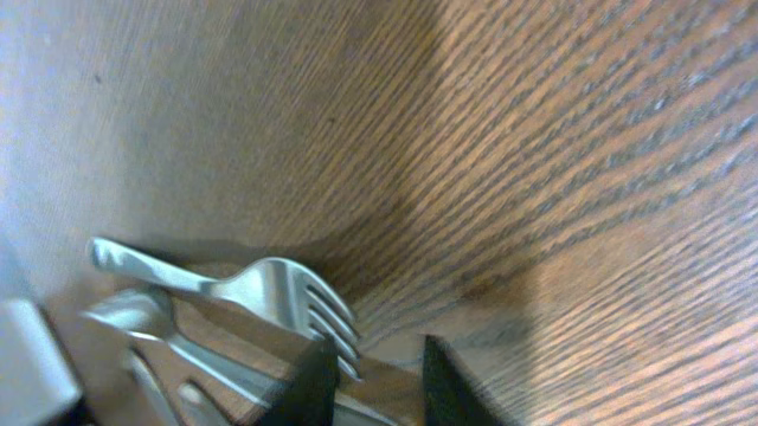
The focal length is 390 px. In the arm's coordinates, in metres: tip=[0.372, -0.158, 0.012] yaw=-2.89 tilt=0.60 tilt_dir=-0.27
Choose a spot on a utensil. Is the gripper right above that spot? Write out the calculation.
Utensil: pixel (277, 289)
Going straight down, the gripper lands at: (412, 320)
Gap right in the image ≈ -0.054 m
Gap up in the image ≈ -0.001 m
Image right, in the arm's axes = (cos(yaw), sin(yaw)) = (cos(-2.89), sin(-2.89)) = (-0.969, -0.249)
Image up, in the arm's axes = (-sin(yaw), cos(yaw)) = (0.249, -0.969)
Move = gap right × image right + gap up × image up = -0.054 × (-0.969, -0.249) + (-0.001) × (0.249, -0.969) = (0.052, 0.014) m
Goal = tip + move = (0.372, -0.158) + (0.052, 0.014) = (0.424, -0.144) m
Distance to move = √(0.052² + 0.014²) = 0.054 m
Lined up (within 0.02 m)? 0.054 ≥ 0.02, so no
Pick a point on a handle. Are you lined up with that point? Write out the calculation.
Handle: pixel (114, 258)
Going straight down, the gripper lands at: (412, 320)
Gap right in the image ≈ -0.172 m
Gap up in the image ≈ -0.006 m (as if seen from straight overhead; perspective puts the point's pixel above the landing spot)
Image right, in the arm's axes = (cos(yaw), sin(yaw)) = (cos(-2.89), sin(-2.89)) = (-0.969, -0.249)
Image up, in the arm's axes = (-sin(yaw), cos(yaw)) = (0.249, -0.969)
Move = gap right × image right + gap up × image up = -0.172 × (-0.969, -0.249) + (-0.006) × (0.249, -0.969) = (0.165, 0.049) m
Goal = tip + move = (0.372, -0.158) + (0.165, 0.049) = (0.537, -0.109) m
Distance to move = √(0.165² + 0.049²) = 0.172 m
Lined up (within 0.02 m)? 0.172 ≥ 0.02, so no
